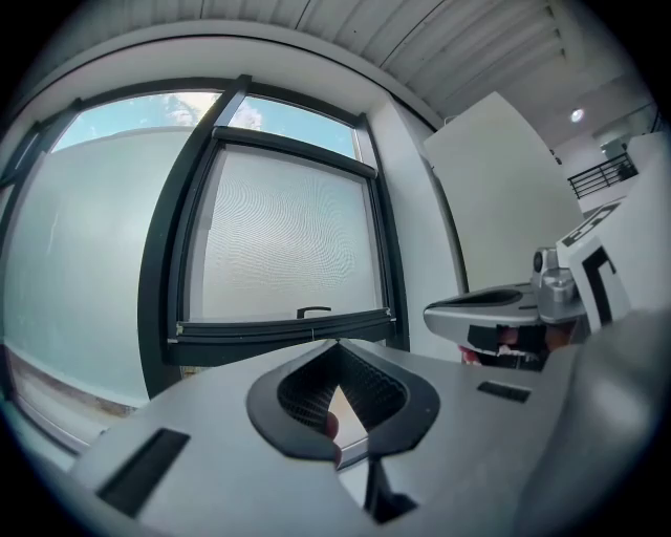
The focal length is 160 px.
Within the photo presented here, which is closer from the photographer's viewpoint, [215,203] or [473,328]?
[473,328]

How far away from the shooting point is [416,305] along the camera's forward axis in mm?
643

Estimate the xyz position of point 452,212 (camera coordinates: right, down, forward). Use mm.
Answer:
(435, -205, 499)

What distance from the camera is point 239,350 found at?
1.311 ft

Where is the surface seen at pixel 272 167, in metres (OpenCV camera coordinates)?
(-0.301, -0.468, 0.642)

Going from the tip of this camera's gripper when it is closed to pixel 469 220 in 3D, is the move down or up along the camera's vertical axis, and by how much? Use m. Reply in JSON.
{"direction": "up", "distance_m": 0.214}

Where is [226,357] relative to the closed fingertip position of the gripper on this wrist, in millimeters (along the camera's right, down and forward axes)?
(-333, 215, 268)

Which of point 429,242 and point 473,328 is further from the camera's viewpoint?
point 429,242

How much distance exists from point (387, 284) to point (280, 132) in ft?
3.32

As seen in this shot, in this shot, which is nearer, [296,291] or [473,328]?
[473,328]

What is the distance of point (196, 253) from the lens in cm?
44.1

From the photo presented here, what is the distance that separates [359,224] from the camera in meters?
0.81

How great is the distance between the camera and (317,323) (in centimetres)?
54.5

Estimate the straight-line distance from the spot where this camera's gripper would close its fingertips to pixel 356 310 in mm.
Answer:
614

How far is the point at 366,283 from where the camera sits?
2.482 ft

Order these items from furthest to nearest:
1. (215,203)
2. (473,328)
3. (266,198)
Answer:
(266,198) → (215,203) → (473,328)

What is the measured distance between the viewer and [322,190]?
750 millimetres

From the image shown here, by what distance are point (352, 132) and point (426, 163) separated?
0.78m

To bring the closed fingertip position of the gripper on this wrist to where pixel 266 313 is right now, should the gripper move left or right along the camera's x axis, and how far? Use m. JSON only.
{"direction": "left", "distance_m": 0.254}

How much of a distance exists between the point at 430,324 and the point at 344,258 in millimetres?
623

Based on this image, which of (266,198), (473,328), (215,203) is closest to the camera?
(473,328)

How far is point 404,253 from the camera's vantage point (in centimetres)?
72.5

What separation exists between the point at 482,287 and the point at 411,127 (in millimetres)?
926

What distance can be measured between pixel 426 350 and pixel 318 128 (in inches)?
55.68

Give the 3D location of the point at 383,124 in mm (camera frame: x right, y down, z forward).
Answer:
(313, -956, 824)

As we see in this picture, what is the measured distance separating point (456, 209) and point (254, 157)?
887mm

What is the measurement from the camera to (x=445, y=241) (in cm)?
53.2
